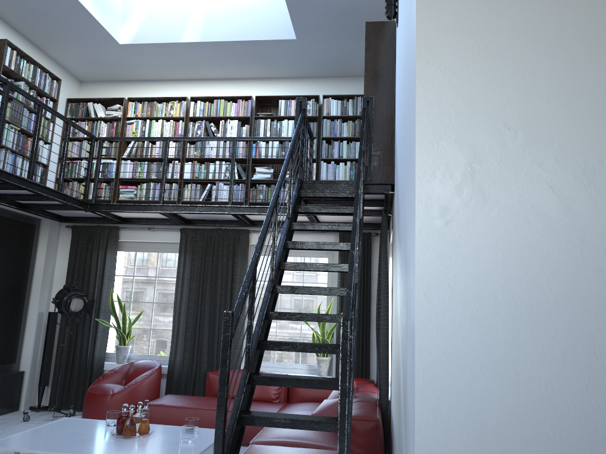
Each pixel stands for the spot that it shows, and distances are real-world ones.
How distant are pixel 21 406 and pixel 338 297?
4.21 m

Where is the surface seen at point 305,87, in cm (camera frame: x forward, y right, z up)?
(719, 3, 162)

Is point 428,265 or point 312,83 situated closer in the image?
point 428,265

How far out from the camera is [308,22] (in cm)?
584

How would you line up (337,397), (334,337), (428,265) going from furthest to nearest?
(334,337)
(337,397)
(428,265)

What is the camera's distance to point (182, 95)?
24.3 feet

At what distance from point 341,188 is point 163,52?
3.45m

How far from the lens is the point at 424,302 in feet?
6.44

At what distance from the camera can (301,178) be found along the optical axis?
4.69 m

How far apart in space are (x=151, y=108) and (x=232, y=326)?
17.4 feet

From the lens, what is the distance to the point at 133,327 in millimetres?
6988

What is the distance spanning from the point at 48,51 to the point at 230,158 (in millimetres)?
2731

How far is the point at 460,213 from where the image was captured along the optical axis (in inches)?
79.2

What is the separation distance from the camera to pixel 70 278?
274 inches

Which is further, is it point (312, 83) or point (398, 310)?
point (312, 83)

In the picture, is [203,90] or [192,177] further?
[203,90]

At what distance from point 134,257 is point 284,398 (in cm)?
283

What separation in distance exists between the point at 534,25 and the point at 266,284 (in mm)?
5250

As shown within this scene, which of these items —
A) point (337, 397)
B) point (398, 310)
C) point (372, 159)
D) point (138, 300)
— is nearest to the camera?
point (398, 310)

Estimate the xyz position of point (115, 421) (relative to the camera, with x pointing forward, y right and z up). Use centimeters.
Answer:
(489, -175, -201)

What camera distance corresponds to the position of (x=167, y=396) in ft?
19.3

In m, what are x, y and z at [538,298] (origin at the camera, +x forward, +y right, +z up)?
(1.91, 0.86, -0.34)

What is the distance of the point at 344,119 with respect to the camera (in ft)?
22.4
